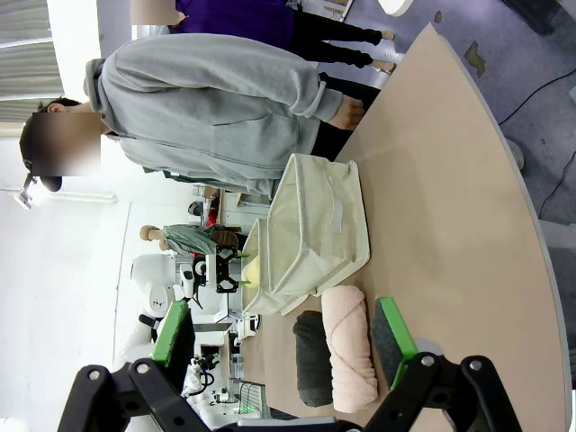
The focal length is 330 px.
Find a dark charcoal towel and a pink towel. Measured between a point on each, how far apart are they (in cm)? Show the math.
Dark charcoal towel: at (312, 353), depth: about 64.1 cm
Pink towel: at (355, 384), depth: about 46.7 cm
Offset in the image plane: about 5.7 cm
Depth offset = 64.1 - 46.7 = 17.4 cm
Straight-line distance = sqrt(offset in the image plane^2 + depth offset^2) = sqrt(5.7^2 + 17.4^2) = 18.3 cm
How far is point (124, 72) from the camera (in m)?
0.588
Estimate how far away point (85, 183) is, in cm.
425.5
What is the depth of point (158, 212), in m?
4.972
